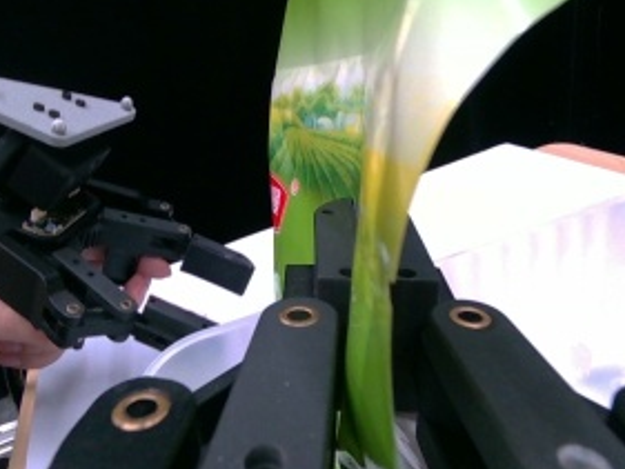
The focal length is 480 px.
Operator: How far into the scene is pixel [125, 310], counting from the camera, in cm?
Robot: Approx. 21.1 cm
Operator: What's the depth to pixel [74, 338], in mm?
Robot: Approx. 205 mm
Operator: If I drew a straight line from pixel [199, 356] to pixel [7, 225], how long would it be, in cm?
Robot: Approx. 10.8 cm
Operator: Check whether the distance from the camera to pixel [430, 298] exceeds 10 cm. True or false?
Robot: False
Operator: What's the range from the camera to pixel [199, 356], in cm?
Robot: Approx. 19.6 cm
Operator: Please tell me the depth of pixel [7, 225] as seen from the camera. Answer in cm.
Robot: Approx. 21.6 cm
